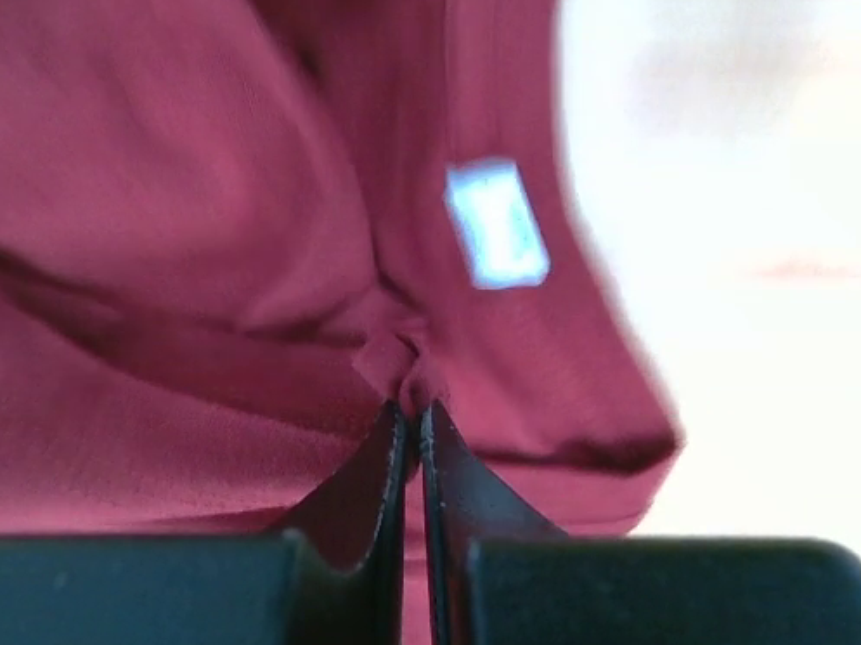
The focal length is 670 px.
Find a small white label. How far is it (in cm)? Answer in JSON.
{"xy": [494, 224], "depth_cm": 16.5}
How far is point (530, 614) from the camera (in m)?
0.032
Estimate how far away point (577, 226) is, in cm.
16.9
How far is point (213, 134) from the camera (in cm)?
15.0
